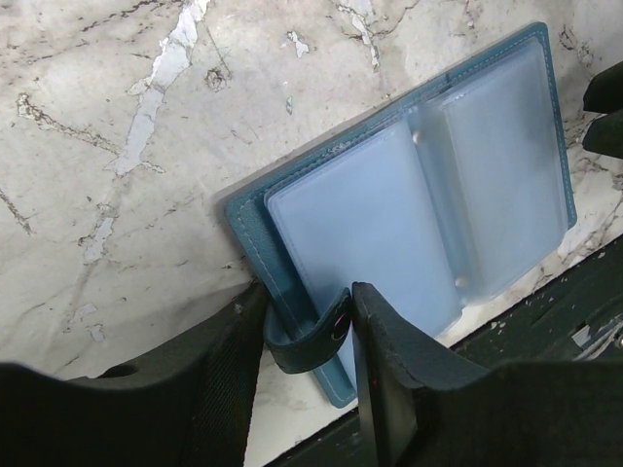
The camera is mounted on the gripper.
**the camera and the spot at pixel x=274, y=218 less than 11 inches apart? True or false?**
True.

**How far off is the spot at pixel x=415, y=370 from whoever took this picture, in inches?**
2.8

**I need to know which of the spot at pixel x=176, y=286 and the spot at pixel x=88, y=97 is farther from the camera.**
spot at pixel x=176, y=286

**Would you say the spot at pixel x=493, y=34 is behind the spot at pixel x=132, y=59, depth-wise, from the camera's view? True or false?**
True.

